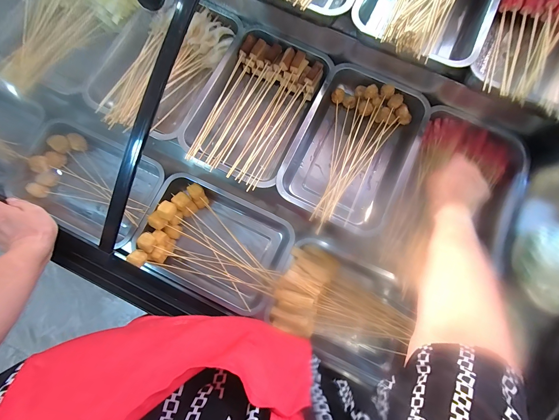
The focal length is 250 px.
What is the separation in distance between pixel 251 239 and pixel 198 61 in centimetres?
39.3

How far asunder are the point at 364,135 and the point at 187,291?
503 millimetres

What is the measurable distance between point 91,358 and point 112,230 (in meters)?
0.216

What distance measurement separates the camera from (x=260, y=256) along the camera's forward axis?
1.871 ft

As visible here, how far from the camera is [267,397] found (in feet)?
0.625

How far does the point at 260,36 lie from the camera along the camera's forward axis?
49.0cm

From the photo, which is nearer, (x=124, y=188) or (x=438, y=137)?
(x=124, y=188)

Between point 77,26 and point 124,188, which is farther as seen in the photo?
point 77,26

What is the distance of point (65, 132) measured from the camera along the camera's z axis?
589mm

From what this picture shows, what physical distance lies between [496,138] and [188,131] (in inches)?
23.46

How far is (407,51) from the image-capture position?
14.76 inches

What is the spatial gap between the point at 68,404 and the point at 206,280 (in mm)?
381

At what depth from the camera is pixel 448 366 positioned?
0.224 meters

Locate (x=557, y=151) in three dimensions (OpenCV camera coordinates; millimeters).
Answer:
(485, -103, 431)

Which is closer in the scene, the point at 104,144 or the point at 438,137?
the point at 438,137

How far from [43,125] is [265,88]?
52.0 centimetres

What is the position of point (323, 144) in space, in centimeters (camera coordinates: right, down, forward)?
(9.1, -13.6, 51.5)

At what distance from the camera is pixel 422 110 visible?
47.8 cm

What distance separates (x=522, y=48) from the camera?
404 mm

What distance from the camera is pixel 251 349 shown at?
8.74 inches

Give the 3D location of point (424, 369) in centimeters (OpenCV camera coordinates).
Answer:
(13.7, 15.0, 23.3)
